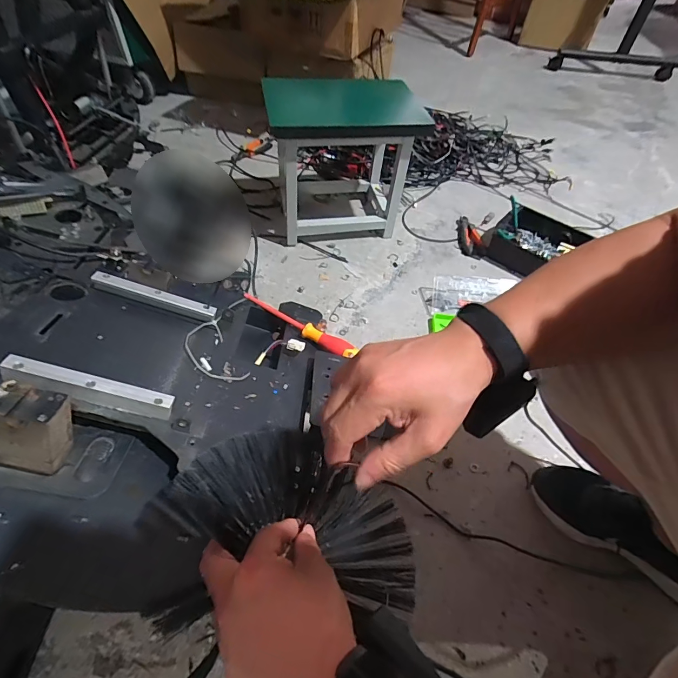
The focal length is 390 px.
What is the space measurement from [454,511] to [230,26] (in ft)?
5.050

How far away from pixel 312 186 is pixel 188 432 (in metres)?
0.832

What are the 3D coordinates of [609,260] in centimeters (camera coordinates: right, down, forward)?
(21.8, -6.4, 31.4)

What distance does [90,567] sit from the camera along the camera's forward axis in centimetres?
37.7

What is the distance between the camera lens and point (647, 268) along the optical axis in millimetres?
300

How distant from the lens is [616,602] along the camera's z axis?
552 millimetres

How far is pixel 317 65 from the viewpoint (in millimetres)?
1240

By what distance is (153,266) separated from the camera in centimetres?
62.9

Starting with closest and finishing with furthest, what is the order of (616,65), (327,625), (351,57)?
(327,625) < (351,57) < (616,65)

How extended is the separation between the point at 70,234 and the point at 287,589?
78.7 cm

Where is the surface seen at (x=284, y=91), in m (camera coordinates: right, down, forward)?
(-0.126, -0.574, 0.900)

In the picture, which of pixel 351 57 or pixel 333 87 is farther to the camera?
pixel 351 57

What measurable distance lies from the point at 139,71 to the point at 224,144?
44.5 centimetres

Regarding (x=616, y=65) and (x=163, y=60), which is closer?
(x=163, y=60)

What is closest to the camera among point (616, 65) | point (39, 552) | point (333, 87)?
point (39, 552)

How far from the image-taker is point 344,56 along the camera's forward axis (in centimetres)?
116.1

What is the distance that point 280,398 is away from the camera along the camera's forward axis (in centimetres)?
57.2

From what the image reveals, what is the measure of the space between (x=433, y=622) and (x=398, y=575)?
10.90 inches

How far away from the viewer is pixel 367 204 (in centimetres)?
112.7

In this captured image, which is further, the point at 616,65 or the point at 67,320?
the point at 616,65

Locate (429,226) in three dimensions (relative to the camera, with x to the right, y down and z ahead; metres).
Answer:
(0.253, -0.315, 1.093)

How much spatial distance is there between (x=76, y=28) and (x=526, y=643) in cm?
163.1

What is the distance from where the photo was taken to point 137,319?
0.585 meters
